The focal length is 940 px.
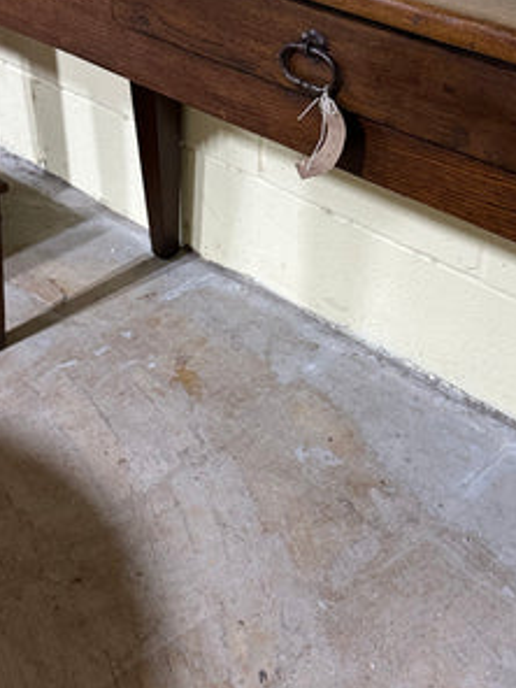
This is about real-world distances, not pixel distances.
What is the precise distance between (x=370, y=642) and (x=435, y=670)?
9 centimetres

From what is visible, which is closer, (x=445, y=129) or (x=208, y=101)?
(x=445, y=129)

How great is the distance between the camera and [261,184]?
66.1 inches

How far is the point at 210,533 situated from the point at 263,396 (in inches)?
11.7

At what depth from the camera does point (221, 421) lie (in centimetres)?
152

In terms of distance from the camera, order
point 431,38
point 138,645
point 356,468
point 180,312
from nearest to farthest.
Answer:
point 431,38, point 138,645, point 356,468, point 180,312

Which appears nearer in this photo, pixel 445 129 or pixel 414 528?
pixel 445 129

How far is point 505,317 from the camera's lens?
1.43 meters

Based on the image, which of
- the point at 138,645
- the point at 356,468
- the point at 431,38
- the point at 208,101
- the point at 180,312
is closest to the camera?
the point at 431,38

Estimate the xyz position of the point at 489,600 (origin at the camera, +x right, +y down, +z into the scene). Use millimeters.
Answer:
(306, 336, 1263)

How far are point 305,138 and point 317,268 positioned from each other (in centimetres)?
84

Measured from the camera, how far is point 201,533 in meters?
1.34

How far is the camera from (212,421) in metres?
1.52

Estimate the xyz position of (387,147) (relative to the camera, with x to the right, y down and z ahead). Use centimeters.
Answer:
(11, -17, 81)

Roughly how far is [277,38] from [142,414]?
835 mm

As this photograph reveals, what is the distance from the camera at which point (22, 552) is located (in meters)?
1.32

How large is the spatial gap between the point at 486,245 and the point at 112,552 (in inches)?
27.2

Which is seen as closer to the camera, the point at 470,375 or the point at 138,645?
the point at 138,645

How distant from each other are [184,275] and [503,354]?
0.67 meters

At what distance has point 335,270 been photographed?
64.8 inches

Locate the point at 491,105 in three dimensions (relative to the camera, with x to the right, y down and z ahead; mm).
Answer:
(180, -183, 702)

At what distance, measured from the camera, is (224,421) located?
152 centimetres

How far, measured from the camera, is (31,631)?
1.22 metres
